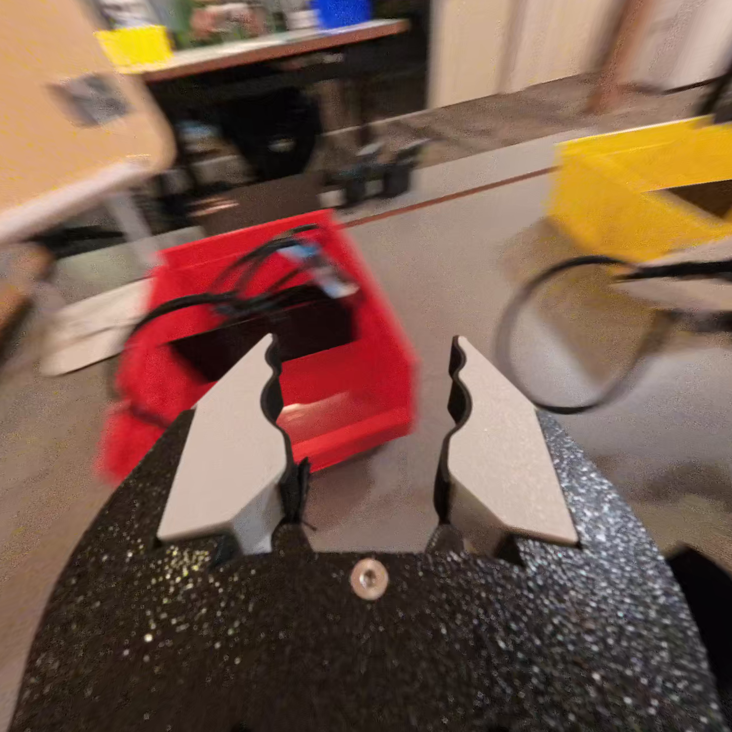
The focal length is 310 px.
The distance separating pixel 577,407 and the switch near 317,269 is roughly 0.280 m.
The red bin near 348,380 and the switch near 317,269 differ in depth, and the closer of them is the switch.
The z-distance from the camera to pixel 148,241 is 0.471 m.
